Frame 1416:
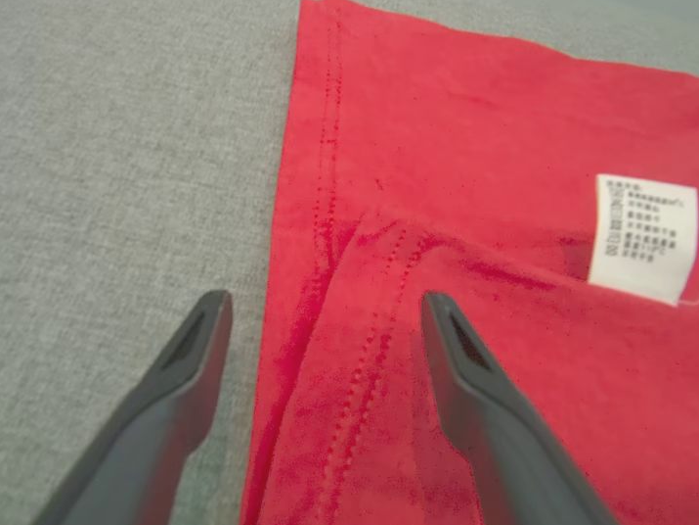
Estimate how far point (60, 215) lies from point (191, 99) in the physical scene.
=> Best guess: 64 mm.
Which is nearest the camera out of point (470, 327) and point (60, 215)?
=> It's point (470, 327).
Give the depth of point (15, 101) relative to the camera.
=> Roughly 151 mm.
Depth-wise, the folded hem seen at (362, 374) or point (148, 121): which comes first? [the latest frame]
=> the folded hem seen at (362, 374)
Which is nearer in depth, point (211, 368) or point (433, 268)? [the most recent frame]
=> Point (211, 368) sits closer.
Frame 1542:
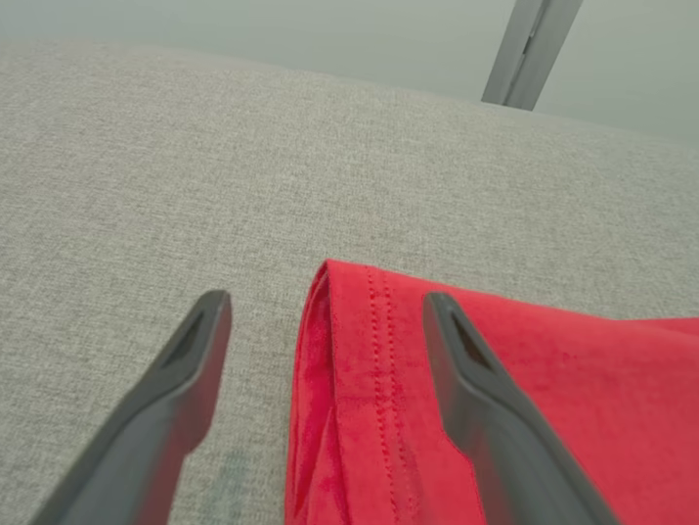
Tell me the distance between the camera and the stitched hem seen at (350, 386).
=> 149 mm, roughly.
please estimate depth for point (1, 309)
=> 158 mm or so.
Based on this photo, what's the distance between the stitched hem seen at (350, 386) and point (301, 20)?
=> Close to 571 mm.
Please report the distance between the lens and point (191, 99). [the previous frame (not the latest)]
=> 166 mm or so.
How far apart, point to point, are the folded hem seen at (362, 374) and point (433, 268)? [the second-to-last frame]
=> Best guess: 38 mm.
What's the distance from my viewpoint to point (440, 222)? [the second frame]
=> About 234 mm from the camera.
